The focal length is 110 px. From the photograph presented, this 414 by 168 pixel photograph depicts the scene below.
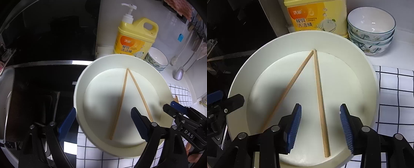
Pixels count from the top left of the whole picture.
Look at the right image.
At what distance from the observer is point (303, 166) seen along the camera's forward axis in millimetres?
156

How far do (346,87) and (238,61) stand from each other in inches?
16.95

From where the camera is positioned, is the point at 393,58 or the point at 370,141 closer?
the point at 370,141

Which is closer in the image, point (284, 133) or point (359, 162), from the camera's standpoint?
point (284, 133)

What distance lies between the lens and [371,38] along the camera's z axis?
7.64 inches

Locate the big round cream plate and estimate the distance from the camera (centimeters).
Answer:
[368,73], 16.6 centimeters

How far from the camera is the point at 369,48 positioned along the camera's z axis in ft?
0.72

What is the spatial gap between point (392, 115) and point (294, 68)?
0.24m

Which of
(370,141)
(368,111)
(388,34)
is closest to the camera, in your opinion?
(370,141)

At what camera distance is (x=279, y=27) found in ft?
1.04

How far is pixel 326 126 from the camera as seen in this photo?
18.4 cm

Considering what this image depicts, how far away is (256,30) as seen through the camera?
301 millimetres

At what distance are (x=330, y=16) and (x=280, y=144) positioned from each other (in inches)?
9.70

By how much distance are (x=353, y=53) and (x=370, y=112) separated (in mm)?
112

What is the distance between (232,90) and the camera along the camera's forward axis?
21.3 cm

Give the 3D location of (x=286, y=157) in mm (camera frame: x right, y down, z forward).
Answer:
(-47, 131, 172)

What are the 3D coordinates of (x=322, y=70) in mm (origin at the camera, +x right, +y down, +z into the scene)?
(26, -30, 244)

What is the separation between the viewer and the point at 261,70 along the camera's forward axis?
0.919 ft
